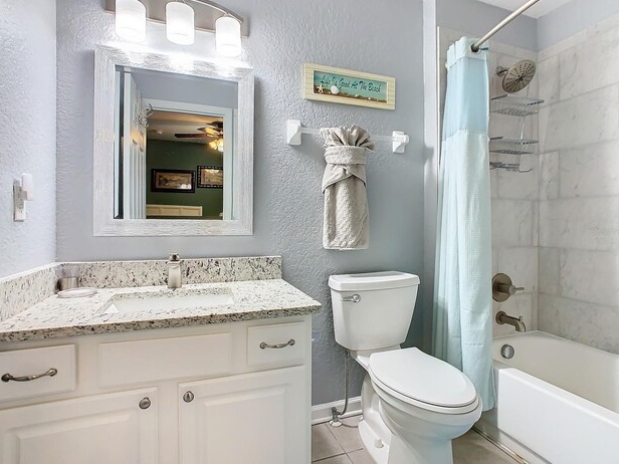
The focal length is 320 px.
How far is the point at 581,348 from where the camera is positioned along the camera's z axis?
1.80 metres

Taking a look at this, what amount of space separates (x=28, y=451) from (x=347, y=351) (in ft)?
4.32

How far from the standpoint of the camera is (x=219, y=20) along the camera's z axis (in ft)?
4.84

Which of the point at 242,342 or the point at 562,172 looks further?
the point at 562,172

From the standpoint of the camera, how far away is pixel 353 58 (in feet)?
5.86

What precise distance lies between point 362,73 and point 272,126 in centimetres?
60

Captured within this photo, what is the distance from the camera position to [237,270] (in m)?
1.54

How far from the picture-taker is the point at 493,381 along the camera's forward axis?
157cm

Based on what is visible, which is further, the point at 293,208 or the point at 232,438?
the point at 293,208

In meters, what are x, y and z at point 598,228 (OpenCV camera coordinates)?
(1.58, -0.02, 1.78)

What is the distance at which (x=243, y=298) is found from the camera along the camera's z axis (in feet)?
3.98

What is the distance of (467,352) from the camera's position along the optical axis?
5.17 feet

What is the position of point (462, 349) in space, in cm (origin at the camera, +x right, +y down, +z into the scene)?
(76, 58, 160)

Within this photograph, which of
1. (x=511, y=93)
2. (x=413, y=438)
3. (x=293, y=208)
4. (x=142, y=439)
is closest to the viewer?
(x=142, y=439)

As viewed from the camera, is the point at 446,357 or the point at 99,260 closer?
the point at 99,260

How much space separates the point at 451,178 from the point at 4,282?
1839 millimetres

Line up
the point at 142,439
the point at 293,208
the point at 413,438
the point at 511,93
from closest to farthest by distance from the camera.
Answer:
the point at 142,439
the point at 413,438
the point at 293,208
the point at 511,93

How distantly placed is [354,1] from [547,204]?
169 centimetres

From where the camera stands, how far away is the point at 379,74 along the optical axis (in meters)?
1.83

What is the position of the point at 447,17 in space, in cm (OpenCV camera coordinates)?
(79, -123, 186)

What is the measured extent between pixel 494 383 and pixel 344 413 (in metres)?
0.78

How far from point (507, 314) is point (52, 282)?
2.39 meters

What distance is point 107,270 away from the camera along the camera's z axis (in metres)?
1.37
